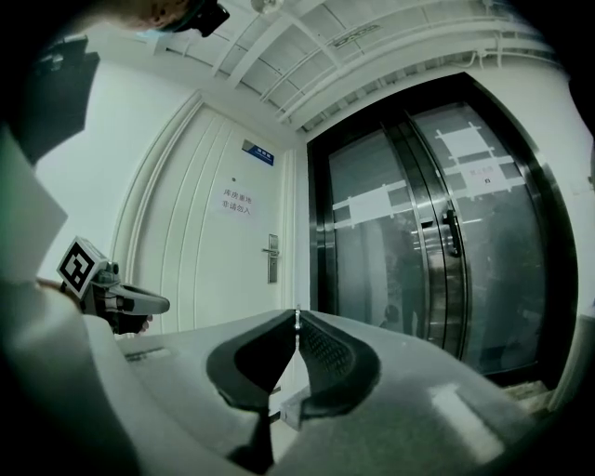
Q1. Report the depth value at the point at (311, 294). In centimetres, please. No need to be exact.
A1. Around 109 cm.

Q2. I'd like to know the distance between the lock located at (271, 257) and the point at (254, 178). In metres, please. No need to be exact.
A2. They're about 0.56 m apart.

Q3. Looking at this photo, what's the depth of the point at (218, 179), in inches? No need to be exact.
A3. Its depth is about 28 in.

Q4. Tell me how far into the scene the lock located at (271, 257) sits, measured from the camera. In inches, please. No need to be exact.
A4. I'd say 36 in.

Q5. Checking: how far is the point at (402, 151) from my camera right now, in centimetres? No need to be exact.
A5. 80 cm.

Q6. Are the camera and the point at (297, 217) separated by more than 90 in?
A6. no

